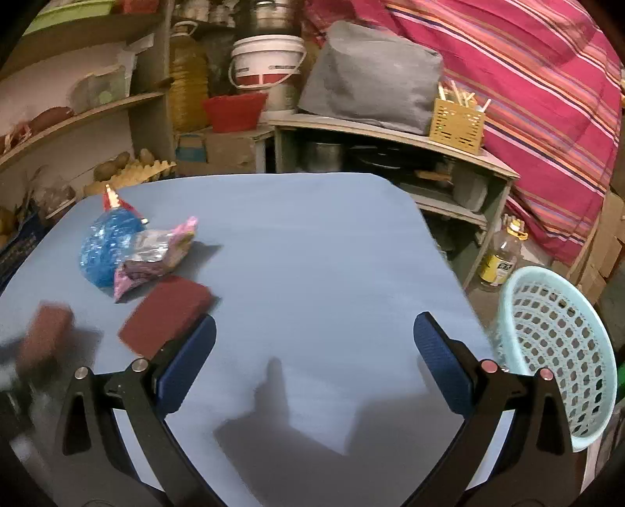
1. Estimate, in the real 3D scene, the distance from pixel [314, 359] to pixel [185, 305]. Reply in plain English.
Looks like 11.0 cm.
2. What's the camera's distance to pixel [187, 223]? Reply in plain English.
Roughly 22.5 cm from the viewpoint.
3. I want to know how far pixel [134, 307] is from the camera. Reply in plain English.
Roughly 18.3 cm from the viewpoint.
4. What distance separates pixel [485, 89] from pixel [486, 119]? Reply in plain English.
roughly 12.8 cm
